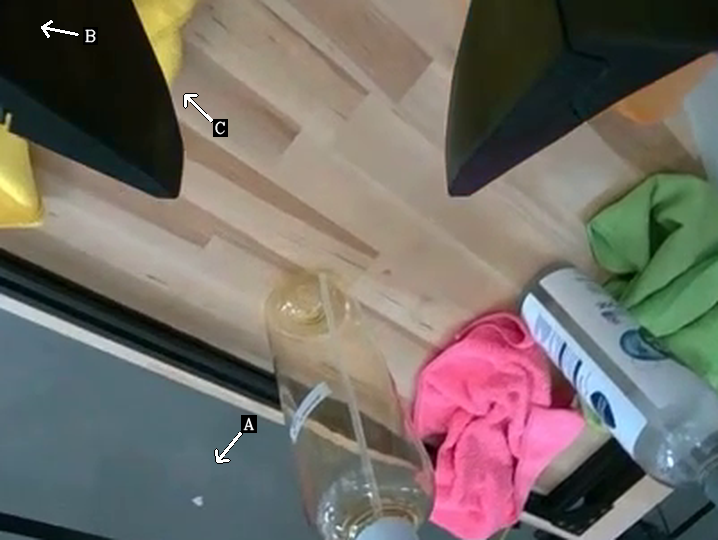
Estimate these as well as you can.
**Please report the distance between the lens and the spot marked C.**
Estimated at 14.8 inches.

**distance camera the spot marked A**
Roughly 70.3 inches.

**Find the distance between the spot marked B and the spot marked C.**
It comes to 12.9 inches.

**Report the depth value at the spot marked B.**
I'd estimate 2.7 inches.

